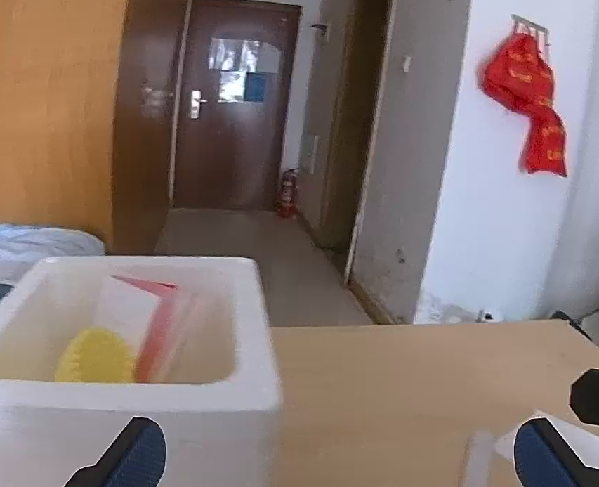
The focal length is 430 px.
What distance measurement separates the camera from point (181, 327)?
0.286m

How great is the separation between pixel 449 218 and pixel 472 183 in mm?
177

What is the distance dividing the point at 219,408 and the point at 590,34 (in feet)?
7.318

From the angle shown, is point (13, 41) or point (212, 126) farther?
point (212, 126)

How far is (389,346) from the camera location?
543 mm

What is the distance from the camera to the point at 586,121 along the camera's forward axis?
1678 mm

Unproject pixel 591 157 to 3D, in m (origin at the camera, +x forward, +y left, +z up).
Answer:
(1.748, -1.414, 0.473)

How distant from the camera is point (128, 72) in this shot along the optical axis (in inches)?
61.84

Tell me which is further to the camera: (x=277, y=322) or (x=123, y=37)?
(x=277, y=322)

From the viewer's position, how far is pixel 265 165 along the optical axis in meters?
4.142

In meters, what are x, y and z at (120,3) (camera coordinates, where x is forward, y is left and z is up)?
(1.301, 0.660, 0.886)

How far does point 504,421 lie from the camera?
401 mm

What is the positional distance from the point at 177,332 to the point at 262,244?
3.038 m

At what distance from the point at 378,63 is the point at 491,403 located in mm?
2736

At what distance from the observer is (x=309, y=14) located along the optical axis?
12.277ft

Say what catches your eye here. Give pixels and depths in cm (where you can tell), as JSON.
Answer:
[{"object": "yellow foam net sleeve", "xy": [97, 357]}, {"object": "white-and-red packet", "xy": [147, 315], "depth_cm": 27.0}]

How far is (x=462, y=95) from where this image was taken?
155.3 cm

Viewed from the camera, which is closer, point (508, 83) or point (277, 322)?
point (508, 83)
